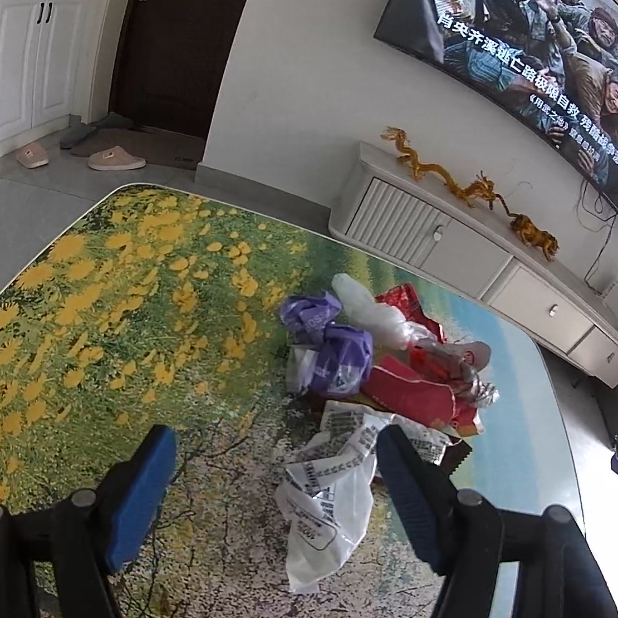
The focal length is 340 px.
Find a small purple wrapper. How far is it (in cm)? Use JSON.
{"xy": [304, 318], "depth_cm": 22.2}
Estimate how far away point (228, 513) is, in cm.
16.2
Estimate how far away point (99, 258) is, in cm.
25.7
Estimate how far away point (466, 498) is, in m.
0.069
